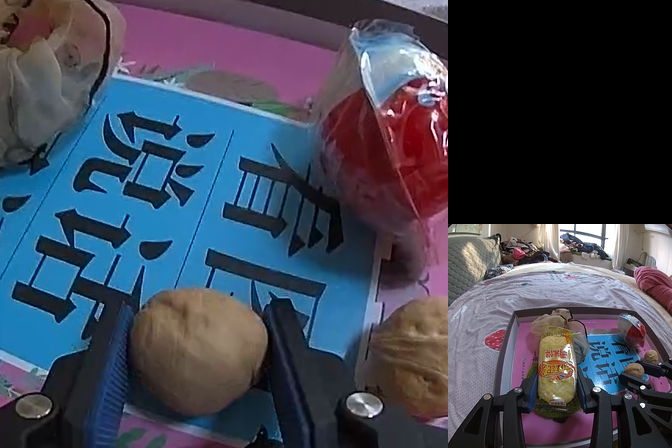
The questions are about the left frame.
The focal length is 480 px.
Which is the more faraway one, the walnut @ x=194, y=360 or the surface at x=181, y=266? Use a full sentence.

For the walnut @ x=194, y=360 versus the surface at x=181, y=266, the deeper object is the surface at x=181, y=266.

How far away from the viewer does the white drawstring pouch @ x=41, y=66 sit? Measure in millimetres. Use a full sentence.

From the lens, the white drawstring pouch @ x=41, y=66 is about 145 millimetres away.

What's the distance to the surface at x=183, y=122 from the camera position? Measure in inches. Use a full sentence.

In this image, the depth of the surface at x=183, y=122 is roughly 6.8 inches.

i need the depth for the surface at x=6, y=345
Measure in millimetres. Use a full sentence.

In camera coordinates, the surface at x=6, y=345 has a depth of 125 millimetres.

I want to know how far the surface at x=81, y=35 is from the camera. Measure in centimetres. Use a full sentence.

The camera is separated from the surface at x=81, y=35 by 15.4 centimetres.

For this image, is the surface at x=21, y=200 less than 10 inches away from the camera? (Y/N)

Y

